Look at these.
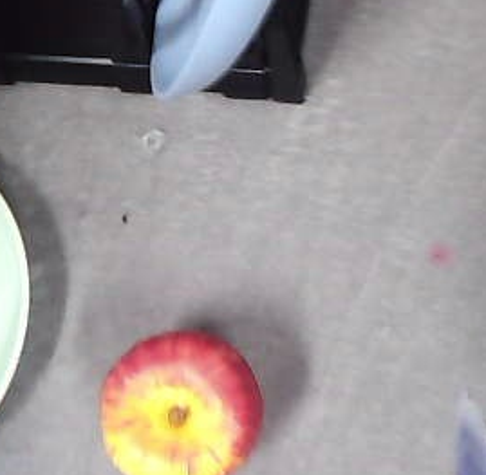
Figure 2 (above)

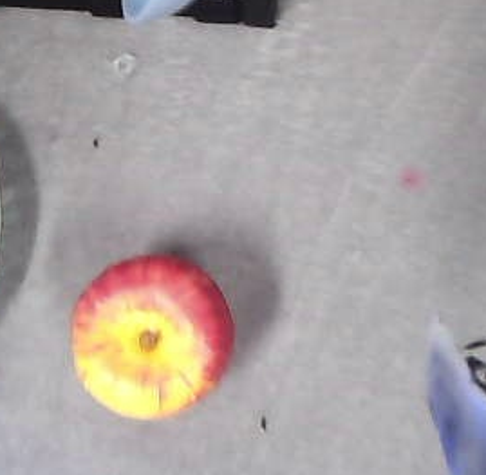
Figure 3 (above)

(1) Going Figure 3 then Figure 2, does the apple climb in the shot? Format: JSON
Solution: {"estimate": "no"}
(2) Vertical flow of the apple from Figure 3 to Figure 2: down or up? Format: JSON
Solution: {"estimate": "down"}
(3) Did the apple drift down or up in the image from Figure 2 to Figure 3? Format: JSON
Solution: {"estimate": "up"}
